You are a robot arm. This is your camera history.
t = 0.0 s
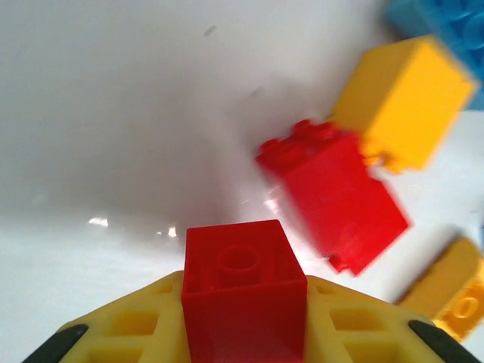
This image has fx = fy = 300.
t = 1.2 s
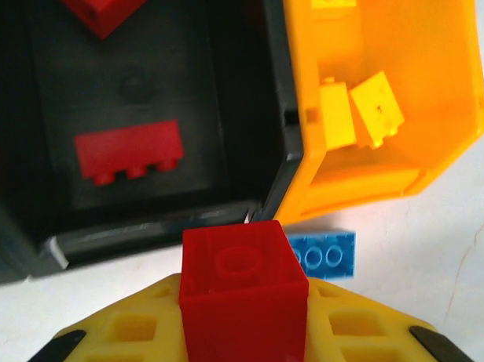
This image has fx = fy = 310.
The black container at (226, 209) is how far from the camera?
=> The depth is 15.6 cm.
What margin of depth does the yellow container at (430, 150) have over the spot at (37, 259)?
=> By about 7.2 cm.
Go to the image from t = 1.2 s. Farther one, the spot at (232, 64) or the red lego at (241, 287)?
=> Looks like the spot at (232, 64).
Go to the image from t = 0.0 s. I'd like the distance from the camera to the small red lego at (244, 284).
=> The depth is 7.9 cm.
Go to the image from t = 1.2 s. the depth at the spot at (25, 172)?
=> About 12.3 cm from the camera.
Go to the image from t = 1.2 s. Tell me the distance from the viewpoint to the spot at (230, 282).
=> Roughly 7.9 cm.
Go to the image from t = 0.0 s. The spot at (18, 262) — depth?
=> Looks like 11.4 cm.
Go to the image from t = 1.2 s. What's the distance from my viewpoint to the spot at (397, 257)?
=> It's about 25.4 cm away.
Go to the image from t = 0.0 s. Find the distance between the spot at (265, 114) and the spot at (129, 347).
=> Estimated: 9.5 cm.
